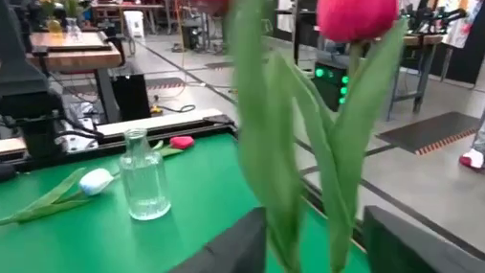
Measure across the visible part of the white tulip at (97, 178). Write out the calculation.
True size ≈ 4.7 cm
Endpoints: (84, 192), (106, 170)
Apparent size = √((106 − 84)² + (192 − 170)²) = 31 px
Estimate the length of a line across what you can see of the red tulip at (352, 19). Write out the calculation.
True size ≈ 3.2 cm
Endpoints: (318, 19), (395, 19)
Apparent size = 395 − 318 = 77 px
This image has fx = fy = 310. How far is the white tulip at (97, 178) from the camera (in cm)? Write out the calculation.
Distance from the camera = focal length × true size / apparent size = 310 × 4.7 / 31 = 47.0 cm
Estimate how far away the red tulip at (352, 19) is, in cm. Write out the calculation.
Distance from the camera = focal length × true size / apparent size = 310 × 3.2 / 77 = 12.9 cm
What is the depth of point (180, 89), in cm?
388.4
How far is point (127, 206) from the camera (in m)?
0.485
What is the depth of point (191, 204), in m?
0.497
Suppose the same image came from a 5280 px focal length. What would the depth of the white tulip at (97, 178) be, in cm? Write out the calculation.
Distance from the camera = focal length × true size / apparent size = 5280 × 4.7 / 31 = 800.5 cm
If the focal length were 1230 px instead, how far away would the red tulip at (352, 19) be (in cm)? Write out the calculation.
Distance from the camera = focal length × true size / apparent size = 1230 × 3.2 / 77 = 51.1 cm
